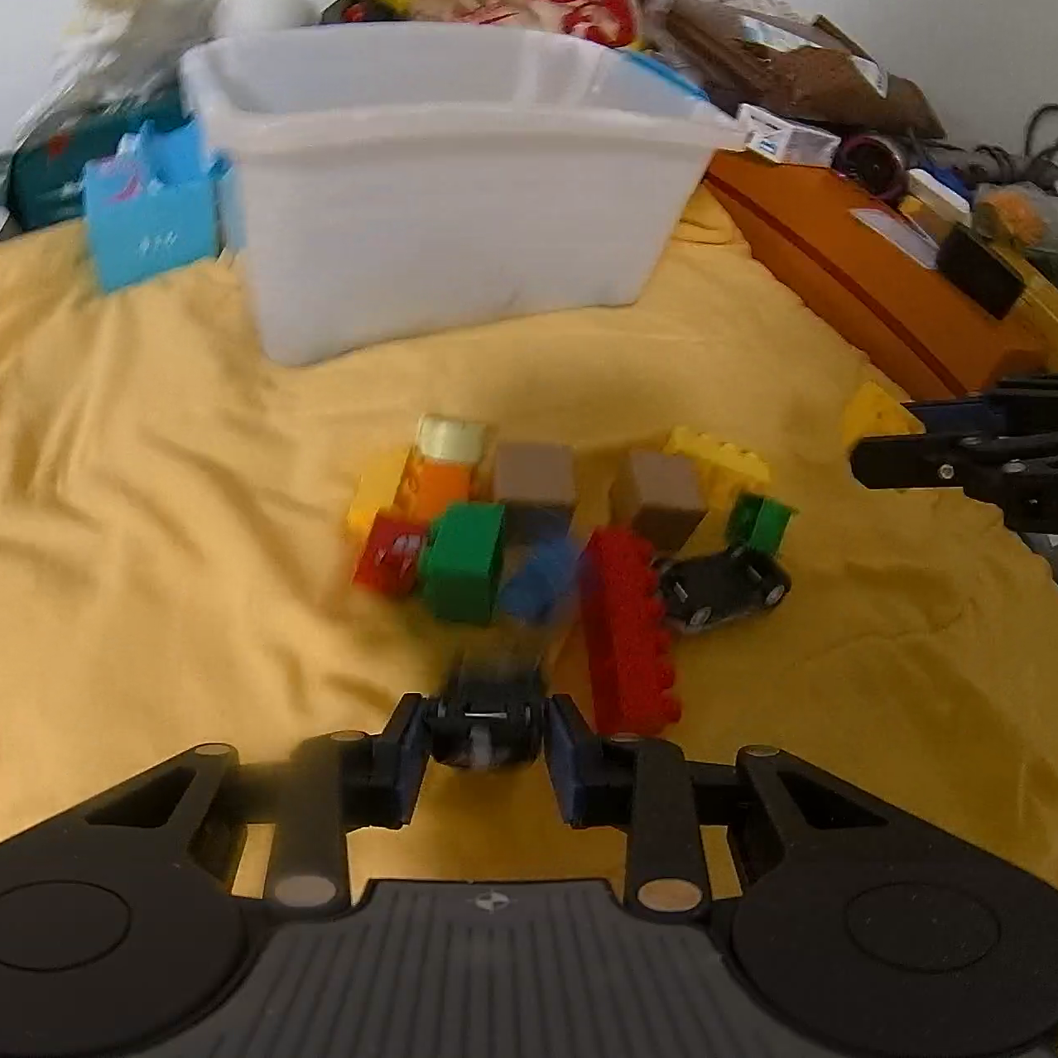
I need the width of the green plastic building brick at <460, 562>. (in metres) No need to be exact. Probably around 0.03 m.
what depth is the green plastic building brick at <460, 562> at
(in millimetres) Roughly 196 mm from the viewpoint.
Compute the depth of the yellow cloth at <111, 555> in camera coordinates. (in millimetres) Its depth is about 202 mm.
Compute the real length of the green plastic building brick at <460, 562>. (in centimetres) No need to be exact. My estimate is 4 cm.
